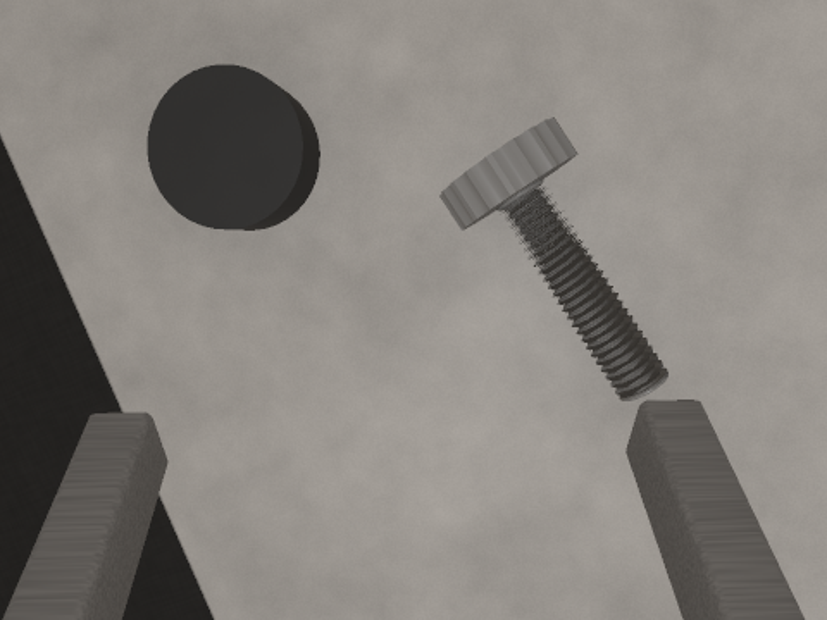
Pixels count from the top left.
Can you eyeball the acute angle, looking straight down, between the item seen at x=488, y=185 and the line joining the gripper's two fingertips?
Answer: 58°.
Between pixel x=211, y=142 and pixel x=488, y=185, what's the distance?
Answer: 106 mm.
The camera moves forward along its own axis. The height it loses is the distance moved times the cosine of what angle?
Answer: 9°.
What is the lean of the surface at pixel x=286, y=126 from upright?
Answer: 90°.
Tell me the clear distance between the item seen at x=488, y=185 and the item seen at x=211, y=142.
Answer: 52 mm.
